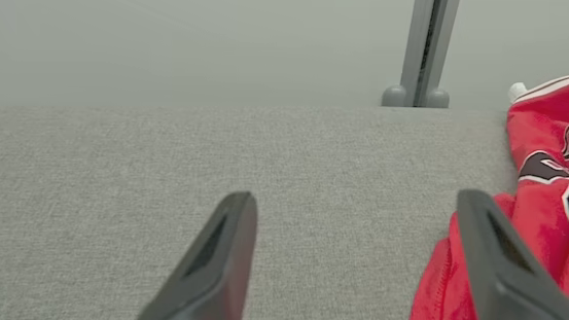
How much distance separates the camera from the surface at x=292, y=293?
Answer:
The depth is 25.5 cm.
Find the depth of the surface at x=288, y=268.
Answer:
Approximately 27.0 cm.
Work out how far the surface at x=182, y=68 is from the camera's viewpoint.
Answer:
Maybe 78.8 cm.
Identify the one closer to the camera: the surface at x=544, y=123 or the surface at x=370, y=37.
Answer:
Looks like the surface at x=544, y=123.
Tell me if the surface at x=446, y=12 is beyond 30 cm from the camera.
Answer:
Yes.
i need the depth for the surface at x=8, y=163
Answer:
It's 36.0 cm away.
